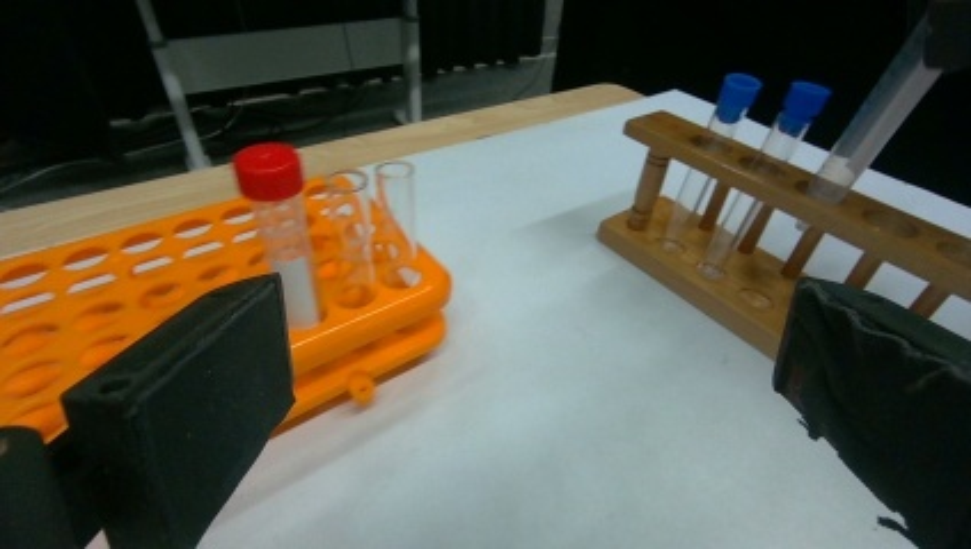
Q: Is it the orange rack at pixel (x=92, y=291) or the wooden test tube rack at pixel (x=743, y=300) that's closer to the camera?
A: the orange rack
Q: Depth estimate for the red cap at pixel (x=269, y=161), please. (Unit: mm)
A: approx. 157 millimetres
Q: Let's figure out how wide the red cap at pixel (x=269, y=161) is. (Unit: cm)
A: approx. 1.9 centimetres
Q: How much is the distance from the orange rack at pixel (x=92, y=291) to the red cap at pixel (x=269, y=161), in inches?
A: approx. 4.7 inches
